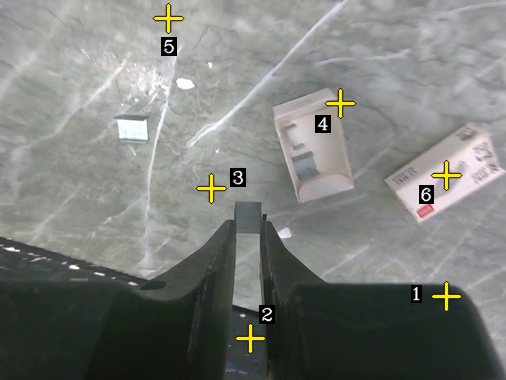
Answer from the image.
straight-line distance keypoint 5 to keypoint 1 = 0.149 m
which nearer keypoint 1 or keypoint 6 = keypoint 1
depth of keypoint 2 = 0.245 m
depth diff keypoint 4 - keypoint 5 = 0.022 m
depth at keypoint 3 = 0.180 m
